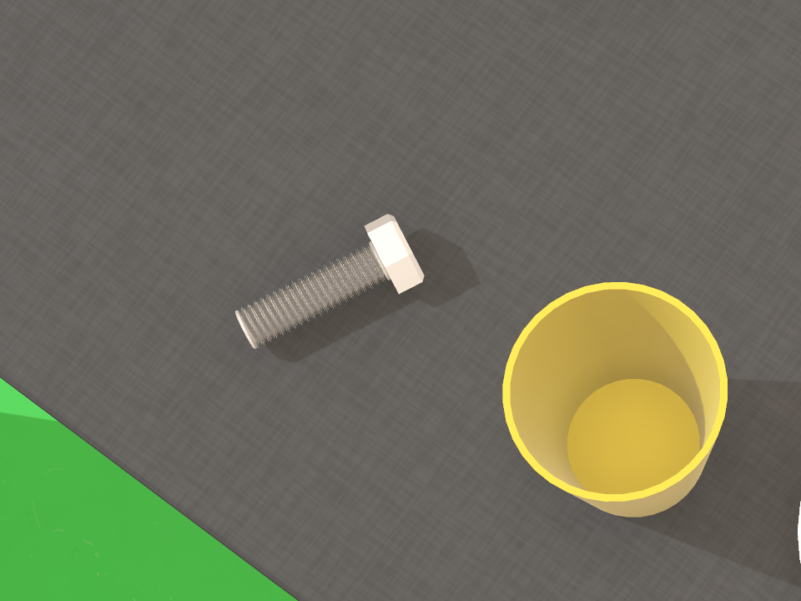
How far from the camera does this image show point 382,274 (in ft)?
4.47

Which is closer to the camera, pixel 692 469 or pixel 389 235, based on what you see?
pixel 692 469

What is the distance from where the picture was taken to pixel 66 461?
204.4 centimetres

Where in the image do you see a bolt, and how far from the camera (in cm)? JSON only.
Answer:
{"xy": [336, 283], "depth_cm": 135.8}

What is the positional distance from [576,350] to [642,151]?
12.1 centimetres

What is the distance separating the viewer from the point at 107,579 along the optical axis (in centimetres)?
201.8

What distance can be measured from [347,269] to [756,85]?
20.3 centimetres

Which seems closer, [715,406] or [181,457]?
[715,406]

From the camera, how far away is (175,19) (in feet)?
4.68

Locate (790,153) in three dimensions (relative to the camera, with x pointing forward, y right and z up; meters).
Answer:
(1.366, 0.175, 0.066)

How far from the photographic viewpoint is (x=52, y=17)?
1.44m

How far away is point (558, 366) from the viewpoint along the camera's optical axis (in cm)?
129.9

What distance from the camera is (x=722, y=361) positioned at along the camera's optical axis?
1.24 metres

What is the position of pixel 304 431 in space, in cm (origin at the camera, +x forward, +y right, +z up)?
(136.6, -4.3, -5.9)

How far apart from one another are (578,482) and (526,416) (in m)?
0.07

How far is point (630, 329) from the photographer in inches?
50.89

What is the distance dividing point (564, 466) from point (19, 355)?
0.854ft
